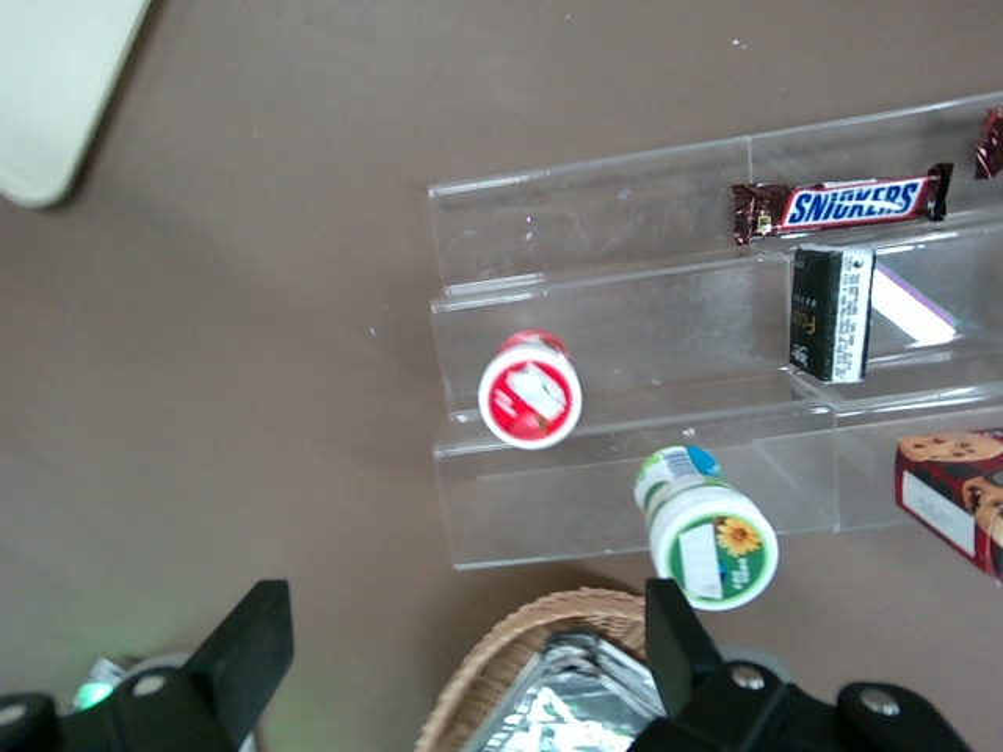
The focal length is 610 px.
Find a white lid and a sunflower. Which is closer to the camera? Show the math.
White lid: at (530, 390), depth: about 32.1 cm
Sunflower: at (740, 539), depth: about 26.8 cm
Comparison: 26.8 < 32.1
Answer: sunflower
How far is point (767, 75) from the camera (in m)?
0.435
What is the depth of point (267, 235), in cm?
48.0
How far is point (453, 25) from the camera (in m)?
0.440
